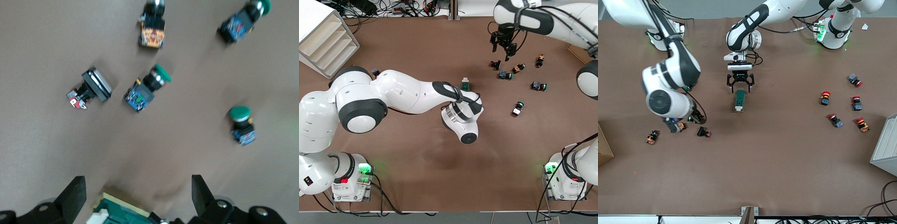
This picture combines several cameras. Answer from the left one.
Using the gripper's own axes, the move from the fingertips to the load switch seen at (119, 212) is 0.05m left, 0.15m down and 0.16m forward.
